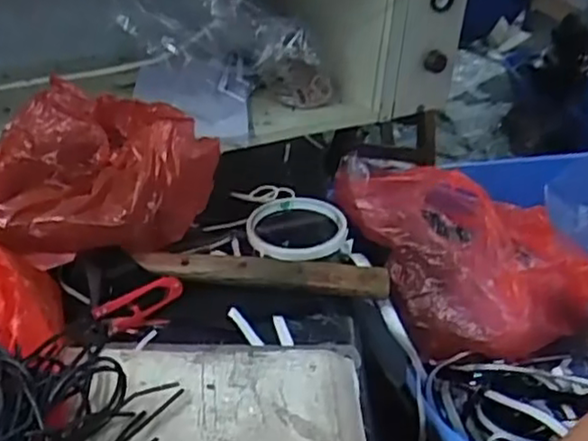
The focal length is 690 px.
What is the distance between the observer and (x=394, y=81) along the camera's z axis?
29.84 inches

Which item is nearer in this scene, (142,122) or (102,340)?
(102,340)

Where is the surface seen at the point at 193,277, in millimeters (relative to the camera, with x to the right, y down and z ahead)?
(-75, 42, 512)

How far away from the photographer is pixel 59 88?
607 mm

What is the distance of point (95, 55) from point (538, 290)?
613 millimetres

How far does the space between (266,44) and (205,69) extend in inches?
2.76

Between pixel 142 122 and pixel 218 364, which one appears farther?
pixel 142 122

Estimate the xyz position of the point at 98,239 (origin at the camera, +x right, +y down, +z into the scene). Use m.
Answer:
(-0.138, 0.013, 0.485)

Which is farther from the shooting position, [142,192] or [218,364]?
[142,192]

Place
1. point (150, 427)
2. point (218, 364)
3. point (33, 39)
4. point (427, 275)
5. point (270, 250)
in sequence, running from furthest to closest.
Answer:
point (33, 39), point (427, 275), point (270, 250), point (218, 364), point (150, 427)

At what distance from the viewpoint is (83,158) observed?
0.602 meters

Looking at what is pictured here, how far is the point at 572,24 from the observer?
6.741 ft

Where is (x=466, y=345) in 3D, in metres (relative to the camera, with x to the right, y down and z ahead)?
(0.175, 0.127, 0.694)

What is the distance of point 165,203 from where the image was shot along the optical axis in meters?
0.504

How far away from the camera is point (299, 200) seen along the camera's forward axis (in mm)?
625

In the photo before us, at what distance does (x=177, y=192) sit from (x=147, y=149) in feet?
0.126

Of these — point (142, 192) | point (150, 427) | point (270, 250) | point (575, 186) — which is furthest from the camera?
point (575, 186)

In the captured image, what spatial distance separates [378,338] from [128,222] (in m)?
0.208

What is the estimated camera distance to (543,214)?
30.87 inches

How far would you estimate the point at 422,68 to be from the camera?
772 mm

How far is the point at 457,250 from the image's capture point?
707mm

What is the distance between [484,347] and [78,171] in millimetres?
429

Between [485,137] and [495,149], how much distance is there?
0.108 meters
